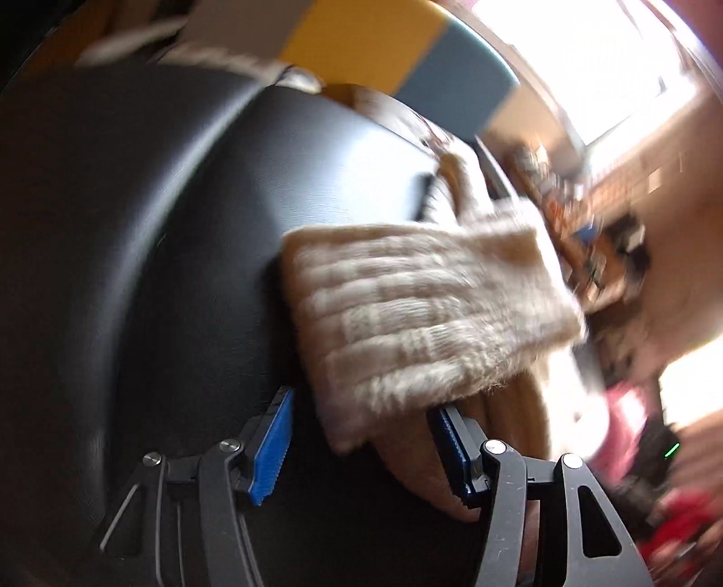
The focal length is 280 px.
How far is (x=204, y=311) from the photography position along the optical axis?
130mm

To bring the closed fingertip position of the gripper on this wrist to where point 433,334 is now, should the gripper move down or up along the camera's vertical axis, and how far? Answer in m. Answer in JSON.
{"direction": "up", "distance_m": 0.027}

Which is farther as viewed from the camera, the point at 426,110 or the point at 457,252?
the point at 426,110

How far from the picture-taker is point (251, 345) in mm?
136

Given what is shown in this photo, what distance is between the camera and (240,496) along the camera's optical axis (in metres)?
0.061

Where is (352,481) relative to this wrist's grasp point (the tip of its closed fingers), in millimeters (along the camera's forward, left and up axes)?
(1, 4, -54)

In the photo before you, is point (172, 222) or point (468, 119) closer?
point (172, 222)

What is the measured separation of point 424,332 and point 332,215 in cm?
12.7

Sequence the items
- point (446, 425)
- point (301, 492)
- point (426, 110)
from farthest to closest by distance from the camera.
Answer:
point (426, 110), point (301, 492), point (446, 425)

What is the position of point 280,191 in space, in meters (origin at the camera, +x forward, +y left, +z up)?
(0.185, 0.060, 0.093)

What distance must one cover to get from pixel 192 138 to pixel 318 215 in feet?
0.440

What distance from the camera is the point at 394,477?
139mm

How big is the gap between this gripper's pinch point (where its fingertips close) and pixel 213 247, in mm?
117

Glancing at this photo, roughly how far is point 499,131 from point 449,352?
1.469 m

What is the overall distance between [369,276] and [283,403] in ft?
0.222

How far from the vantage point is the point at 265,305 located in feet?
0.483

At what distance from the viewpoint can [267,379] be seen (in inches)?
5.20

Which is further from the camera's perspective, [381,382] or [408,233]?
[408,233]

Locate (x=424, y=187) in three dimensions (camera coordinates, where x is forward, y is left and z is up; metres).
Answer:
(0.302, -0.076, 0.156)

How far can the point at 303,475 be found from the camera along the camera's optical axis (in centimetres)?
12.2

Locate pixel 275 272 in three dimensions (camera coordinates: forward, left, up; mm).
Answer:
(158, 50, 26)

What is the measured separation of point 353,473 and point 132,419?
11.7 cm

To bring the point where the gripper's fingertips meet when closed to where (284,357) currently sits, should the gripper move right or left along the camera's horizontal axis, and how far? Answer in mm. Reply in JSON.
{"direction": "left", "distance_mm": 40}

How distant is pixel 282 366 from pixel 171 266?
0.085 m

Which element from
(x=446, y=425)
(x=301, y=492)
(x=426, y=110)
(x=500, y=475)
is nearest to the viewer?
(x=500, y=475)

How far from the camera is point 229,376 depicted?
4.88 inches

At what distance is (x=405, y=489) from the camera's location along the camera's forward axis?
5.50 inches
